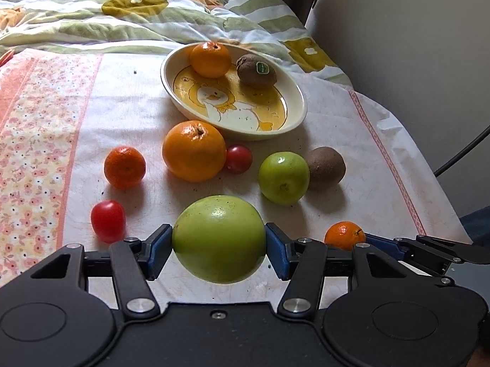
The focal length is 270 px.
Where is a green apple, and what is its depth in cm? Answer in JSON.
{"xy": [219, 234], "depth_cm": 12.1}
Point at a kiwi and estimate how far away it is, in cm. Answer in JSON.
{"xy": [326, 164], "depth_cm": 27.8}
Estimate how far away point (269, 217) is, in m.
0.260
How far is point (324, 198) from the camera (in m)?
0.293
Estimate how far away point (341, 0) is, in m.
1.019
